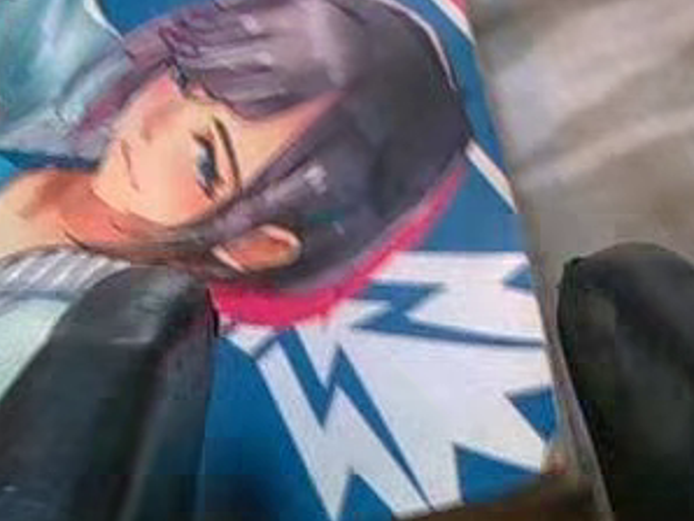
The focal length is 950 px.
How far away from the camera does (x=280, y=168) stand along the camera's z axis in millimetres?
131

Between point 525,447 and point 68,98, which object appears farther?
point 68,98

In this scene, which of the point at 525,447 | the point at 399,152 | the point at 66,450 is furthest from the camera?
the point at 399,152

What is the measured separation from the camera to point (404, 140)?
0.13 metres

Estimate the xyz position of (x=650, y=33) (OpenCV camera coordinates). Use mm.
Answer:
(42, -31, 128)

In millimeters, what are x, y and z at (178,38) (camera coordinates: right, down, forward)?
(-26, -34, 144)

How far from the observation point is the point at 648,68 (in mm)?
126

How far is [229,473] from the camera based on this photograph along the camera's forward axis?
0.381ft

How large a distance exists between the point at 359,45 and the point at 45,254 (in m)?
0.06

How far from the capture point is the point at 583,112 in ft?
0.42

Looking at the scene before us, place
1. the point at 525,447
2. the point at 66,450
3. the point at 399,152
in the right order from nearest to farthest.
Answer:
the point at 66,450 → the point at 525,447 → the point at 399,152

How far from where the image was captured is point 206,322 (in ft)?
0.36

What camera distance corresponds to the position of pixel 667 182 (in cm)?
12.0

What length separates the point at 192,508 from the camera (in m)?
0.11

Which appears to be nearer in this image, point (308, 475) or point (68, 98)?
point (308, 475)

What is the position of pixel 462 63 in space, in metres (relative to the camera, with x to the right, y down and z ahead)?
(0.016, -0.027, 0.128)

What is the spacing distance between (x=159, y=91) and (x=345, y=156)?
3.3 cm

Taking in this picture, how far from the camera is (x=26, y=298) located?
13.5 cm

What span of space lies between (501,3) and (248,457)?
7.5cm

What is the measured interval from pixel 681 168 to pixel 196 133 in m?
0.07

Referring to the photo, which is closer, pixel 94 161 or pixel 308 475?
pixel 308 475
